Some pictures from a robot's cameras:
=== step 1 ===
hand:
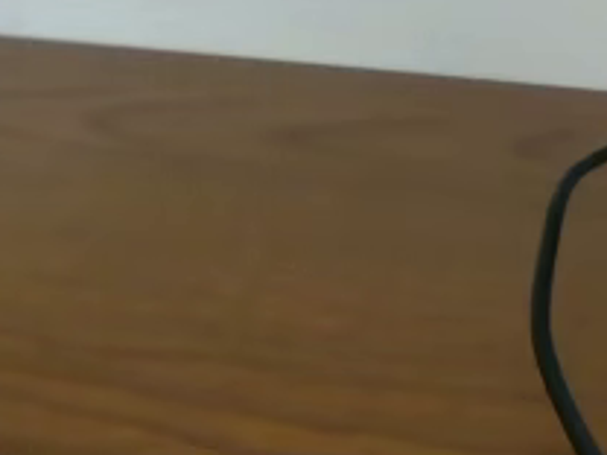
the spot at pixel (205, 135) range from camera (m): 0.54
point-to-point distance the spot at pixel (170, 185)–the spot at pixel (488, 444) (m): 0.23
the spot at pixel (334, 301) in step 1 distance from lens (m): 0.40
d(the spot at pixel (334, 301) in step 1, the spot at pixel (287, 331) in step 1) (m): 0.03
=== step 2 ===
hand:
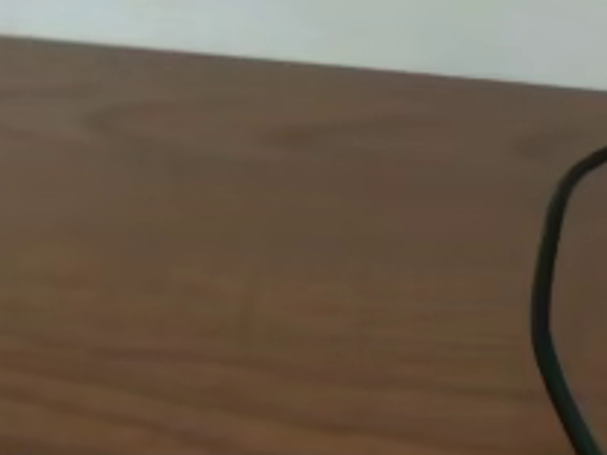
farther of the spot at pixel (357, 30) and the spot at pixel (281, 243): spot at pixel (357, 30)
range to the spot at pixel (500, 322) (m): 0.39
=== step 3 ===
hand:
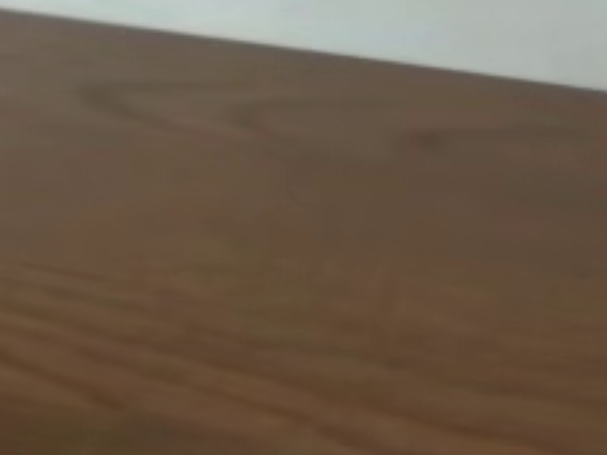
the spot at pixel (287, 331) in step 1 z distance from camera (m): 0.39
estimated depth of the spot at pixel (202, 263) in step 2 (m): 0.43
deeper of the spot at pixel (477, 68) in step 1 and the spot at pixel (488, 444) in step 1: spot at pixel (477, 68) in step 1
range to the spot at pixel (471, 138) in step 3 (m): 0.53
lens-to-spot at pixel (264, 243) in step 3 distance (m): 0.44
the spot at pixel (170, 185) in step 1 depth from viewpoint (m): 0.49
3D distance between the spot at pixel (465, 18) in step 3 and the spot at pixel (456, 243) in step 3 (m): 0.21
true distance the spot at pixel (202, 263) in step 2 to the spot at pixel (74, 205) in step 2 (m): 0.08
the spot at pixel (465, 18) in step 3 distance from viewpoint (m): 0.59
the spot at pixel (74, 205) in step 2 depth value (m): 0.48
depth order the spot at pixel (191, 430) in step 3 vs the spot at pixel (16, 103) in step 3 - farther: spot at pixel (16, 103) in step 3
